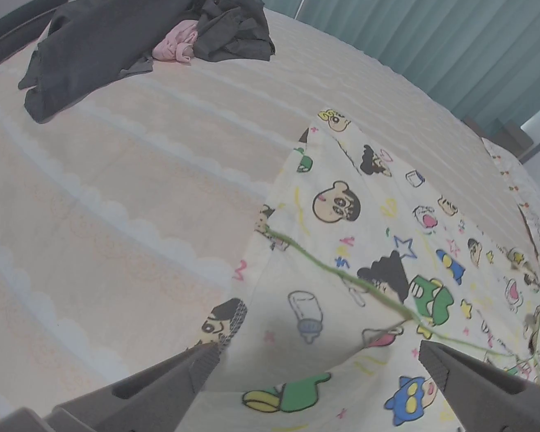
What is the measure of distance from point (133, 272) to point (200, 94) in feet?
0.708

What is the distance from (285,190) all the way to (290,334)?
10.9cm

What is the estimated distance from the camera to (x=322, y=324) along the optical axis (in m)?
0.121

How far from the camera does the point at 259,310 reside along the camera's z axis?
0.119 meters

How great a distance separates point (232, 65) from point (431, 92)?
140.1 cm

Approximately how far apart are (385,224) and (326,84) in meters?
0.325

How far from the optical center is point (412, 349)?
113 millimetres

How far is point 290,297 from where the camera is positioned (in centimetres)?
12.8

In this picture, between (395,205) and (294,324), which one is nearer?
(294,324)

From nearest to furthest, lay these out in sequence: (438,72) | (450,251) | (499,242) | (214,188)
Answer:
(214,188) → (450,251) → (499,242) → (438,72)

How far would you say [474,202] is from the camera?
0.299m

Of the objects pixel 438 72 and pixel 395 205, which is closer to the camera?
pixel 395 205

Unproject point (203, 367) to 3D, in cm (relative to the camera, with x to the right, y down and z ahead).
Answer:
(-3.3, 6.6, 8.1)

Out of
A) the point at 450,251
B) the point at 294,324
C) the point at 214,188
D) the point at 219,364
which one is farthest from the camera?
the point at 450,251

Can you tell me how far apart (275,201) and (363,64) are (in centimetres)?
77.4

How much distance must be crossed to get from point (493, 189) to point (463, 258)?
477mm

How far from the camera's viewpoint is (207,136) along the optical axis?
0.202 meters

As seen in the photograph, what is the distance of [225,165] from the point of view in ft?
0.605

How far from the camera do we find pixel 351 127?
0.828ft

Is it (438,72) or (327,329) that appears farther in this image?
(438,72)

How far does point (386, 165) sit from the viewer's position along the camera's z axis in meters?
0.213

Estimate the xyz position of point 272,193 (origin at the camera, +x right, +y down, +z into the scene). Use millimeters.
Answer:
(1, -19, 174)

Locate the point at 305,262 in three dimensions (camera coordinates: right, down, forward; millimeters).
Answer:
(24, 33, 144)
